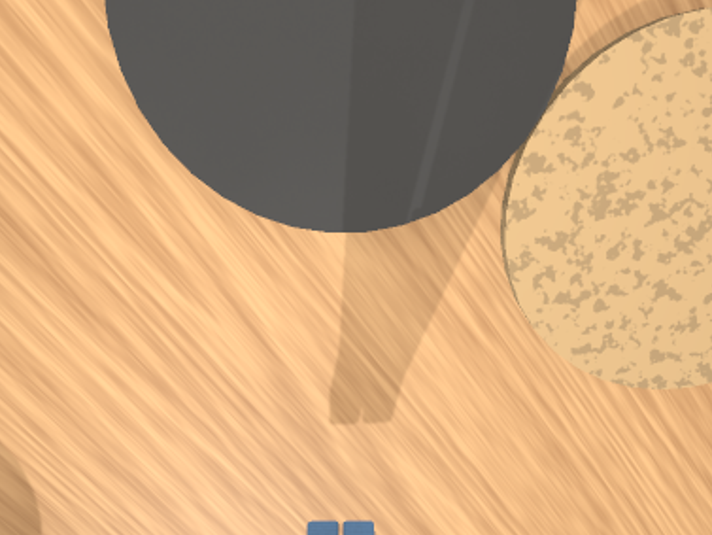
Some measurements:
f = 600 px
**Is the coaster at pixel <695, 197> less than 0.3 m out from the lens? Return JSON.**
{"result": true}

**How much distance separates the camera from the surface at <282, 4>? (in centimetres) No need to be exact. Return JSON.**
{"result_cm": 12}

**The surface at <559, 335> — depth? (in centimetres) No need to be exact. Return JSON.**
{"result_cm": 14}

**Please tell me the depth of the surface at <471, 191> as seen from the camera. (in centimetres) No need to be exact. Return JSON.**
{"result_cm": 13}

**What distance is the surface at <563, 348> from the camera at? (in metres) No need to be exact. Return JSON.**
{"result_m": 0.15}

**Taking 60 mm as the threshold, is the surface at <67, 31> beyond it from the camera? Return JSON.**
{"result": true}

